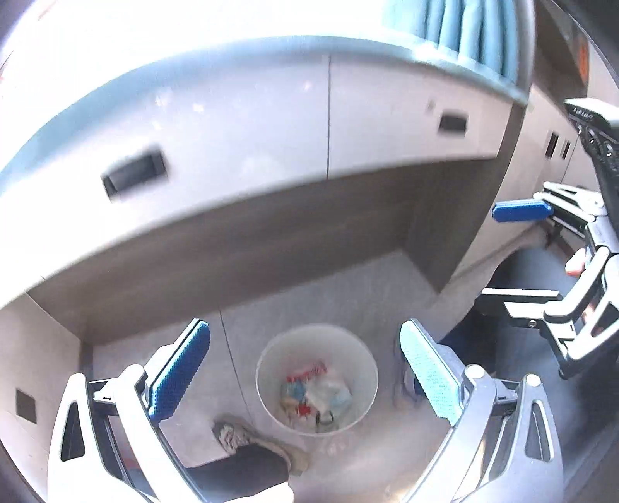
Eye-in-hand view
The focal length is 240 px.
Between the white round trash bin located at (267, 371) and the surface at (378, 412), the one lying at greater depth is the surface at (378, 412).
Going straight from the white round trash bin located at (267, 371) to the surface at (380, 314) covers 47 centimetres.
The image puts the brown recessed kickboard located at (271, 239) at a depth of 66 centimetres.
